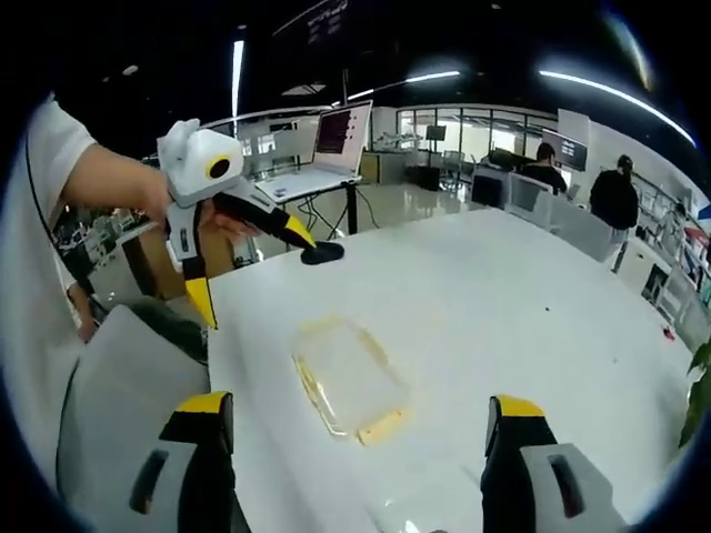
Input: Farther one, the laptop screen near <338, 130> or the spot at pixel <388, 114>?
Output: The spot at pixel <388, 114>
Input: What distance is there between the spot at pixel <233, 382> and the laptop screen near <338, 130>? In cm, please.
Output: 75.4 cm
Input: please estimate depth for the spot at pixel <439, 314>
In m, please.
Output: 0.379 m
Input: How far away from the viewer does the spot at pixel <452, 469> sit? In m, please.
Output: 0.175 m
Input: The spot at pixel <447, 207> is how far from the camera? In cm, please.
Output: 350.7 cm
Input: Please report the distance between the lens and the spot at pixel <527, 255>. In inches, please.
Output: 22.0 in
